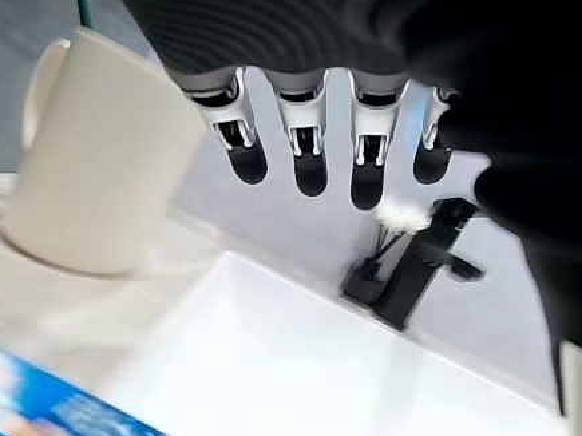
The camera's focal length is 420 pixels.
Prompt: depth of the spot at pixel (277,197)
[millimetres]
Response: 589 millimetres.

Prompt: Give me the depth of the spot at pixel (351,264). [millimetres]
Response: 602 millimetres.

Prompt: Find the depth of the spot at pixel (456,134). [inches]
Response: 2.6 inches.

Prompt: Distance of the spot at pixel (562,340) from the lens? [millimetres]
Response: 79 millimetres.

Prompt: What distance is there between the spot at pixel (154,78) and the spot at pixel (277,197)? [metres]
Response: 0.308 metres.

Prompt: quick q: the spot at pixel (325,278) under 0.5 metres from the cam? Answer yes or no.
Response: No.

